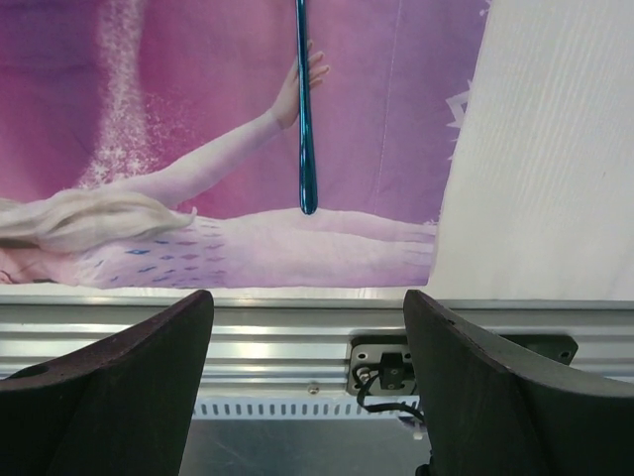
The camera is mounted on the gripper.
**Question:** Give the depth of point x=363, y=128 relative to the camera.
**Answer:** 23.3 cm.

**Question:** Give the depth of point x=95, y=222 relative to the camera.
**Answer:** 26.1 cm.

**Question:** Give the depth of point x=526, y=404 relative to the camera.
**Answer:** 6.4 cm.

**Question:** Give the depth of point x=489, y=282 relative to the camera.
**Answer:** 30.5 cm.

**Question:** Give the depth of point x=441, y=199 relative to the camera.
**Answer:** 26.1 cm.

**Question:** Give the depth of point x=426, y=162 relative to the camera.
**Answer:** 24.6 cm.

